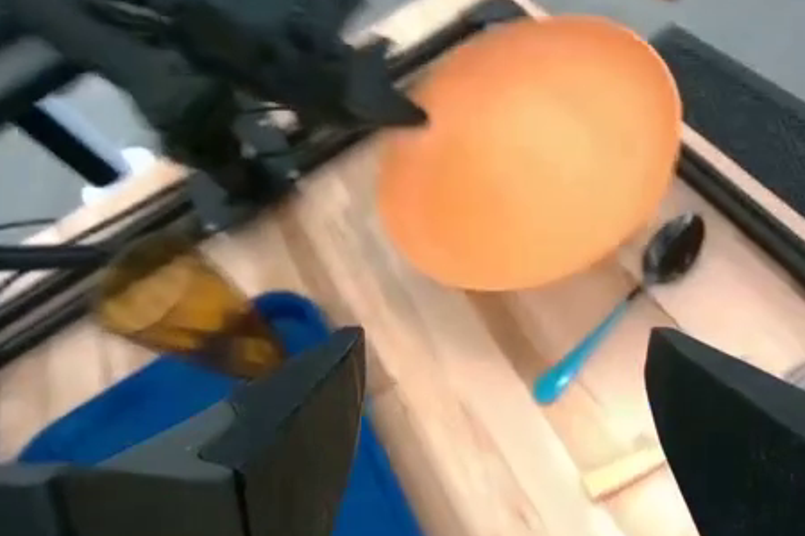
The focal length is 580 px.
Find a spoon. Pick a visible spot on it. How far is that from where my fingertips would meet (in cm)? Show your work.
Where the fingertips would meet: pixel (508, 353), depth ≈ 10.9 cm
Spoon: pixel (675, 243), depth ≈ 48.1 cm
Forward = object depth - fingertip depth = 48.1 - 10.9 = 37.2 cm
Right of the fingertips ≈ 17.6 cm
Down from the fingertips ≈ -2.8 cm
Straight-line distance = √(forward² + right² + down²) = √(37.2² + 17.6² + (-2.8)²) = 41.2 cm
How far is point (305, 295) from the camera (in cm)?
59.4
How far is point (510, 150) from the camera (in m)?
0.492
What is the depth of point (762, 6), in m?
2.020
